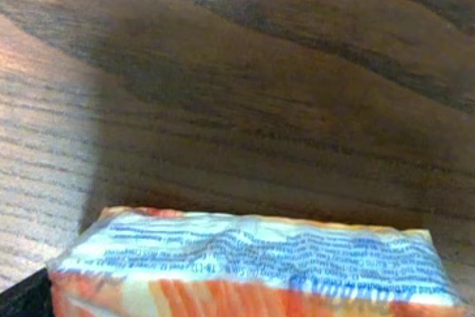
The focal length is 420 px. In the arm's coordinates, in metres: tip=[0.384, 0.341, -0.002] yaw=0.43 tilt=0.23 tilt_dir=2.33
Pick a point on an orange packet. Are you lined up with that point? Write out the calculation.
Orange packet: pixel (248, 252)
Going straight down, the gripper lands at: (270, 294)
Error right in the image ≈ -0.003 m
Error up in the image ≈ 0.017 m
Image right, in the arm's axes = (cos(yaw), sin(yaw)) = (cos(0.43), sin(0.43)) = (0.909, 0.417)
Image up, in the arm's axes = (-sin(yaw), cos(yaw)) = (-0.417, 0.909)
Move = error right × image right + error up × image up = -0.003 × (0.909, 0.417) + 0.017 × (-0.417, 0.909) = (-0.010, 0.014) m
Target = tip + move = (0.384, 0.341) + (-0.010, 0.014) = (0.374, 0.355) m
Length of the move = √((-0.010)² + 0.014²) = 0.017 m
Lined up (within 0.02 m)? 0.017 < 0.02, so yes
